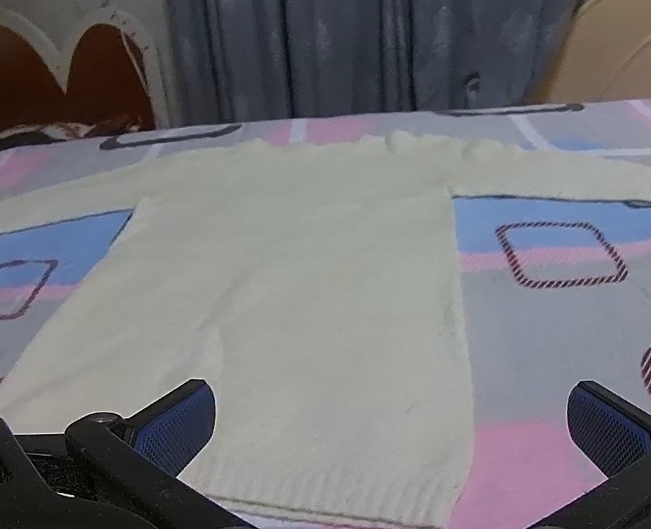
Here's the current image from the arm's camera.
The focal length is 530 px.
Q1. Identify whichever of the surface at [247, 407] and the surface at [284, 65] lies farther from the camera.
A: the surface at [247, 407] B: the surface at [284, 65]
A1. B

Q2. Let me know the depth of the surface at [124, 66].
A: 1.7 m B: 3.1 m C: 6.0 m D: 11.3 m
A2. A

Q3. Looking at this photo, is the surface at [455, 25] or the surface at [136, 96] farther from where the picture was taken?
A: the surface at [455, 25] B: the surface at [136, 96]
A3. B

